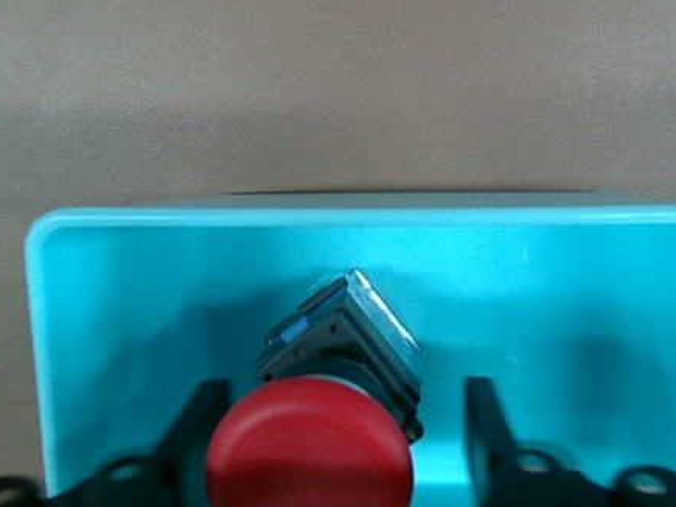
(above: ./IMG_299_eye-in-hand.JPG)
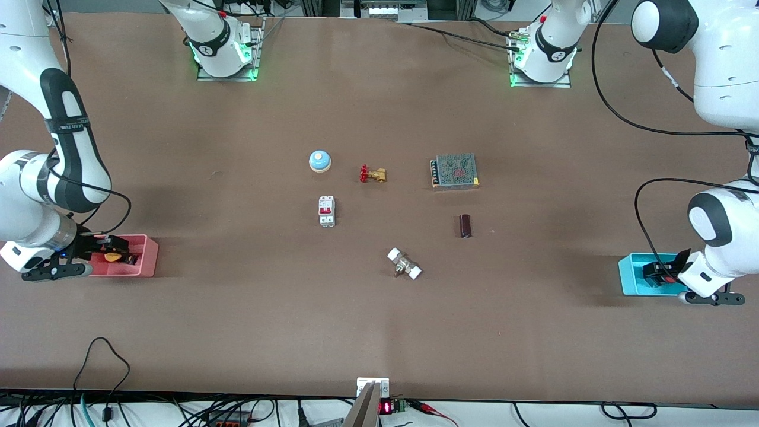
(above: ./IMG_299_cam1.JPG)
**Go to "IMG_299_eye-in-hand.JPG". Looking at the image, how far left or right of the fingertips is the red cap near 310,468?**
0.3 centimetres left

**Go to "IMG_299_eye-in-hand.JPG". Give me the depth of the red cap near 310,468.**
10.7 centimetres

